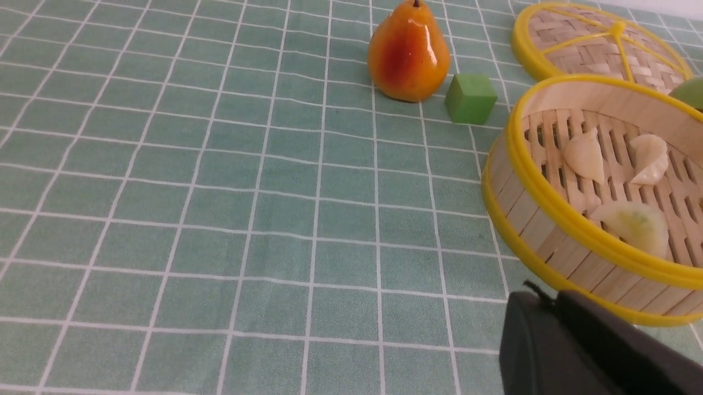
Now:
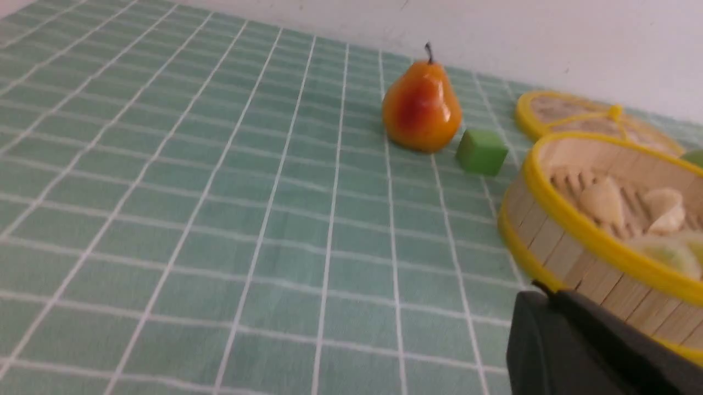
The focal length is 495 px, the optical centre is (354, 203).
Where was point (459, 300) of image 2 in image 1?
[438, 279]
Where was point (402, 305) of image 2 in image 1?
[383, 290]
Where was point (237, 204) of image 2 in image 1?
[225, 192]
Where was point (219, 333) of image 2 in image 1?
[217, 341]
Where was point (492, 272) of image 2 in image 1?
[472, 243]
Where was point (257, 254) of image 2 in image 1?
[247, 249]
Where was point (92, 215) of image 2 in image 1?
[89, 222]
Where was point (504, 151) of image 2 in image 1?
[493, 98]
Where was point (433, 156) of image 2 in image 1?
[421, 105]
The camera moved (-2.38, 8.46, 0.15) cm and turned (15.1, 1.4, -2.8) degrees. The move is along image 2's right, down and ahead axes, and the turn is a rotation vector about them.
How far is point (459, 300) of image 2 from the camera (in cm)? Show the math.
In image 1: (438, 279)
Lens distortion: small
Without the rotation = (438, 279) rotated by (-15.1, -1.4, 2.8) degrees = (424, 425)
Parallax in y = 425 − 300 = 125 px
Pixels from centre = 425 − 203 = 222 px
Depth = (focal length × move down − pixels from centre × move ahead) / parallax = (495 × 8.46 − 222 × 0.15) / 125 = (4187.7 − 33.3) / 125 = 4154.4 / 125 = 33.2 cm
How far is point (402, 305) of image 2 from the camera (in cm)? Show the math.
In image 1: (383, 290)
Lens distortion: small
Without the rotation = (383, 290) rotated by (-15.1, -1.4, 2.8) degrees = (365, 435)
Parallax in y = 435 − 305 = 130 px
Pixels from centre = 435 − 203 = 232 px
Depth = (focal length × move down − pixels from centre × move ahead) / parallax = (495 × 8.46 − 232 × 0.15) / 130 = (4187.7 − 34.8) / 130 = 4152.9 / 130 = 31.9 cm
